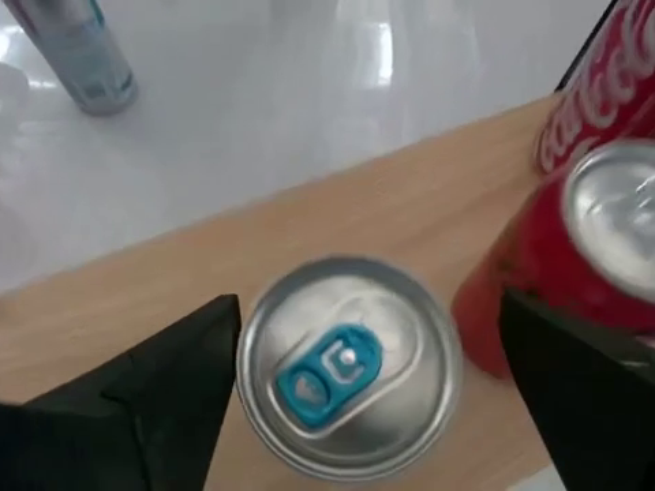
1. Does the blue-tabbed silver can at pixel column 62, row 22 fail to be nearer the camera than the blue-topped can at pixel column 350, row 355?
Yes
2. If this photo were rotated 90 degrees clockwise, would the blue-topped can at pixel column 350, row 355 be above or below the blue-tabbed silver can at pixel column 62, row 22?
Below
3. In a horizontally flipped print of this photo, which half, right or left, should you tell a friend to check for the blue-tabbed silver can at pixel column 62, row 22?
Right
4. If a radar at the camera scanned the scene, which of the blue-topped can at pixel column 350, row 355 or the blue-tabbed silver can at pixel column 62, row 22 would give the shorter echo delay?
The blue-topped can
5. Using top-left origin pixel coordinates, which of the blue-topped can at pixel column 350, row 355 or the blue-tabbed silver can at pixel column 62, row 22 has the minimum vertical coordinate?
The blue-tabbed silver can
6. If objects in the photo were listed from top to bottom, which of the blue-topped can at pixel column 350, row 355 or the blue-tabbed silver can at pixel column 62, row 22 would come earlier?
The blue-tabbed silver can
